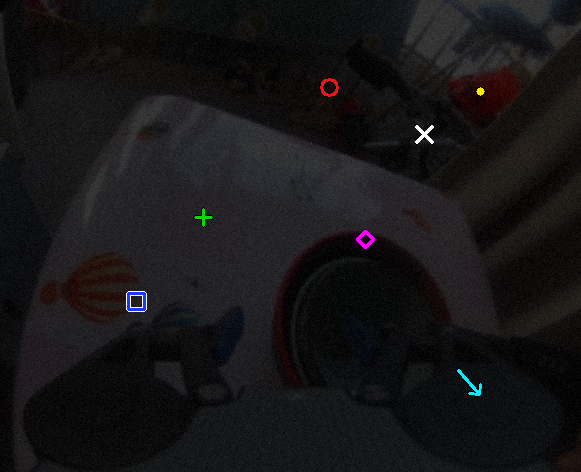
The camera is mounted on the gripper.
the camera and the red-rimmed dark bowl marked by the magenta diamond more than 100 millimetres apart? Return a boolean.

true

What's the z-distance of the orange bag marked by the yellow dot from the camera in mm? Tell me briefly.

Roughly 816 millimetres.

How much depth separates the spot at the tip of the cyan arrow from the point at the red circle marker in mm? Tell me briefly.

It's 1464 millimetres farther away.

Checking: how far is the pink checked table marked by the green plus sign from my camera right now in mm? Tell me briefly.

260 millimetres, roughly.

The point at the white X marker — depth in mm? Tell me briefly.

859 millimetres.

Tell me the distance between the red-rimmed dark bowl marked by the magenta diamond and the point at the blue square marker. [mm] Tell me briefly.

Straight line: 187 millimetres.

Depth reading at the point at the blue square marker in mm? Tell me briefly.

193 millimetres, roughly.

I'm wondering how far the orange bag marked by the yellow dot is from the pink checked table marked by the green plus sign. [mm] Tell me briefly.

Around 1168 millimetres, point to point.

